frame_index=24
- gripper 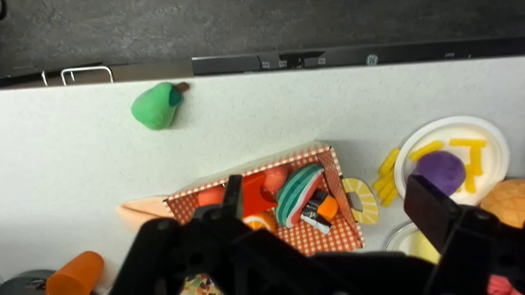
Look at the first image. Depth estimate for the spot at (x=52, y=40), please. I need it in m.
1.401

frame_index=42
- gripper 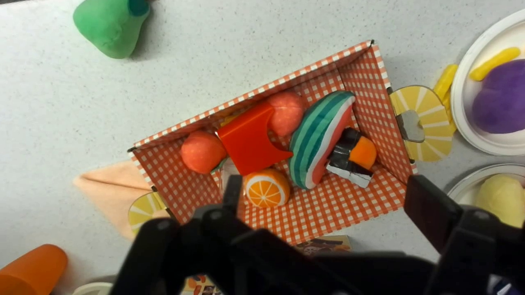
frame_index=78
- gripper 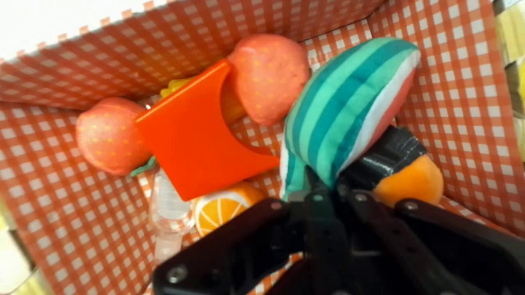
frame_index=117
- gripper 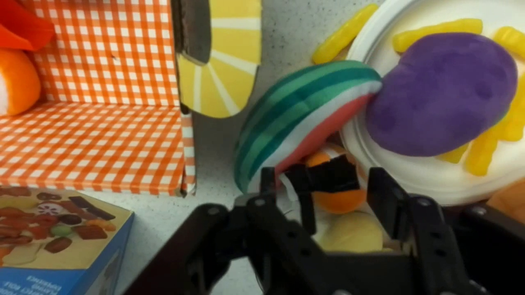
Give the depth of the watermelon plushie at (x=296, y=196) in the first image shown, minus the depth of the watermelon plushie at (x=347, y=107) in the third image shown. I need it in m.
0.352

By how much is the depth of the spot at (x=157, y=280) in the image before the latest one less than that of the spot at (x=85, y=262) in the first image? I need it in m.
0.522

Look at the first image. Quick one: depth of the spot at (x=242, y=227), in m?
0.107

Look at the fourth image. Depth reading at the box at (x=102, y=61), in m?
0.229

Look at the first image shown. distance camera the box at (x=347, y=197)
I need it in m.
0.439

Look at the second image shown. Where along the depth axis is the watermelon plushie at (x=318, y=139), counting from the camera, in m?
0.343

